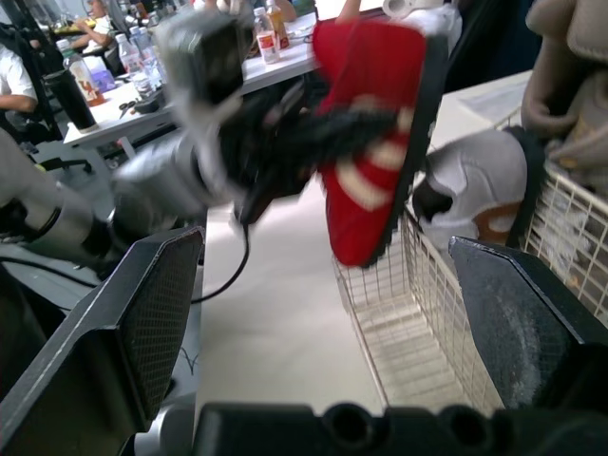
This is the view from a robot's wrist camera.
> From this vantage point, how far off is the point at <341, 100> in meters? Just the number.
0.220
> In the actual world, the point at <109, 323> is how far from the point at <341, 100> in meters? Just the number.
0.193
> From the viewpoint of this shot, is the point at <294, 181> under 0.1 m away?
No.
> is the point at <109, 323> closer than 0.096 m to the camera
Yes.
